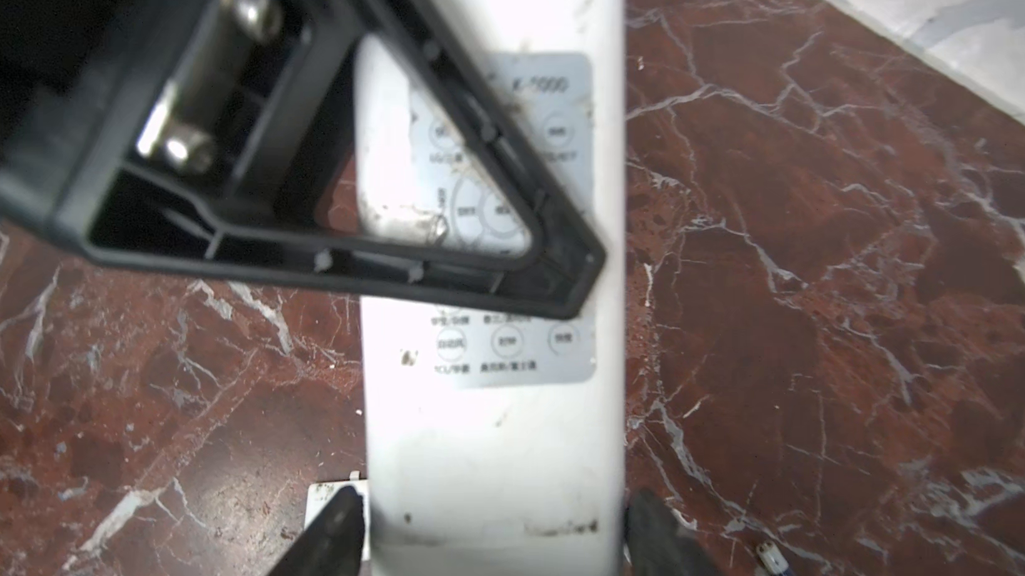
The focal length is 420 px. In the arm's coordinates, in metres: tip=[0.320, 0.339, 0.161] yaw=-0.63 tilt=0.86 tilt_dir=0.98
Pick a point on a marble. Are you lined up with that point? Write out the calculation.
Marble: pixel (864, 374)
Spot straight below the gripper: (483, 505)
Error right in the picture ≈ 0.217 m
Error up in the picture ≈ 0.048 m
Picture right, in the arm's axes = (cos(yaw), sin(yaw)) = (cos(-0.63), sin(-0.63)) = (0.808, -0.589)
Picture up, in the arm's axes = (-sin(yaw), cos(yaw)) = (0.589, 0.808)
Move = error right * picture right + error up * picture up = 0.217 * (0.808, -0.589) + 0.048 * (0.589, 0.808) = (0.204, -0.089) m
Goal = tip + move = (0.320, 0.339) + (0.204, -0.089) = (0.524, 0.250) m
Length of the move = sqrt(0.204^2 + (-0.089)^2) = 0.223 m
Lined up (within 0.02 m)? 0.223 >= 0.02, so no
